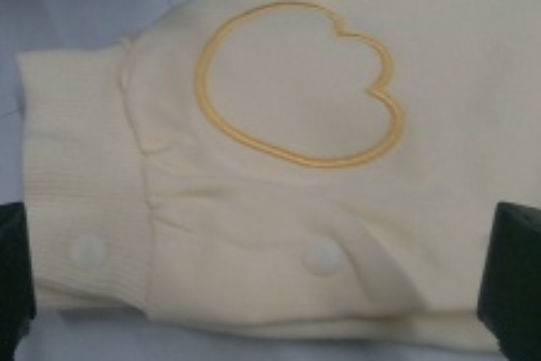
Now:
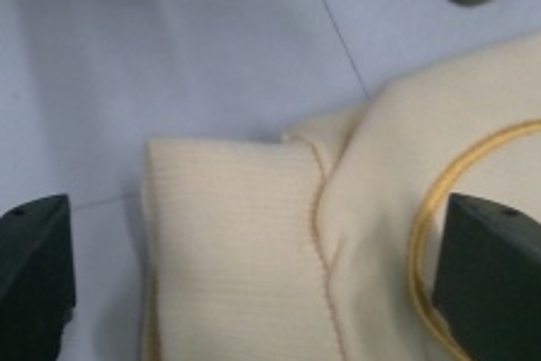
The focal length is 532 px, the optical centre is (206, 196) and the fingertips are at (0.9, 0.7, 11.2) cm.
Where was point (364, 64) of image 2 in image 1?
[176, 1]
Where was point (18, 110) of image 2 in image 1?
out of view
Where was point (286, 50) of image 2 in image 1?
[124, 2]
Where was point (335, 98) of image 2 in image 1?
[153, 18]
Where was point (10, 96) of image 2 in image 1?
out of view
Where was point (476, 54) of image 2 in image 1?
out of view
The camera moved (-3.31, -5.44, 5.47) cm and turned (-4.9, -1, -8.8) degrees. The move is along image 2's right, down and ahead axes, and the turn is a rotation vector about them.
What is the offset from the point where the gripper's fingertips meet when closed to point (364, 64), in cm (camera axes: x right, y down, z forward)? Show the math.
Match in image 1: (176, 1)
Lens distortion: small
Without the rotation = (176, 1) rotated by (4.9, 1, 8.8) degrees = (219, -54)
Shift in x = 219 - 364 = -145 px
Pixels from centre = 219 - 206 = 13 px
Depth = (focal length * move right - pixels from centre * move ahead) / shift = (532 * (-3.31) - 13 * 5.47) / (-145) = (-1760.92 - 71.11) / (-145) = -1832.03 / (-145) = 12.6 cm
Right of the camera = (x - centre x) * depth / focal length = (364 - 206) * 12.6 / 532 = 3.7 cm
Down from the camera = (y - centre y) * depth / focal length = (64 - 196) * 12.6 / 532 = -3.1 cm
From the fingertips = (right, down, depth) - fingertips = (3.7, -3.1, 12.6) - (0.9, 0.7, 11.2) = (2.8, -3.8, 1.4) cm
Would closing now pinch that exact spot? no
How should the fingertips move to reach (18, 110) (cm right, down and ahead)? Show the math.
Match in image 1: out of view, so can't triangulate
Estimated depth: about 13.3 cm
Right of the camera = (x - centre x) * depth / focal length = (18 - 206) * 13.3 / 532 = -4.7 cm
Down from the camera = (y - centre y) * depth / focal length = (110 - 196) * 13.3 / 532 = -2.1 cm
From the fingertips = (right, down, depth) - fingertips = (-4.7, -2.1, 13.3) - (0.9, 0.7, 11.2) = (-5.6, -2.8, 2.1) cm
Would closing now pinch that exact spot? no
